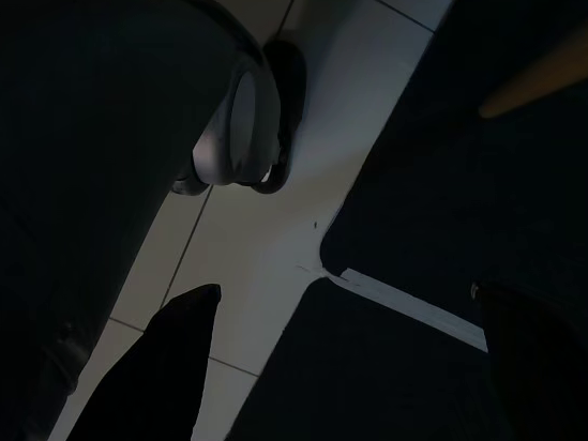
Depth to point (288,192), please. Maybe 618 millimeters.
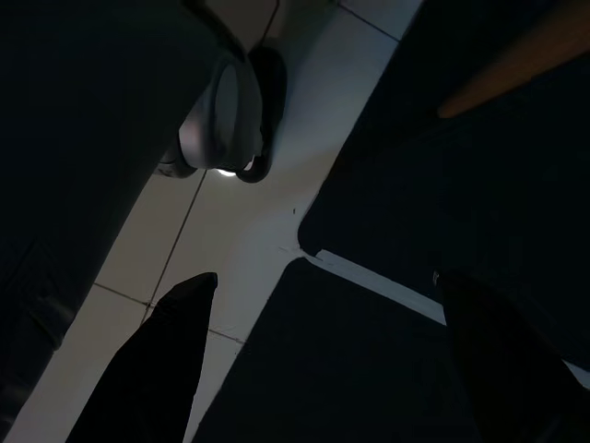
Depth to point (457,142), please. Maybe 595 millimeters.
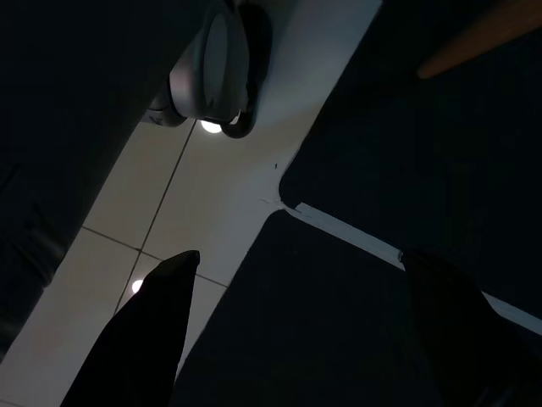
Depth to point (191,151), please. Maybe 604 millimeters.
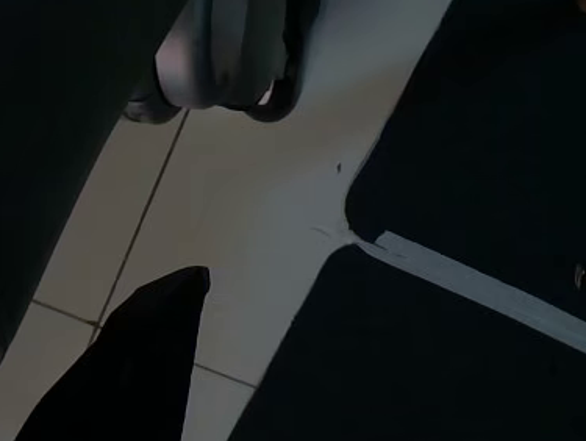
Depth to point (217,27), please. Maybe 237 millimeters.
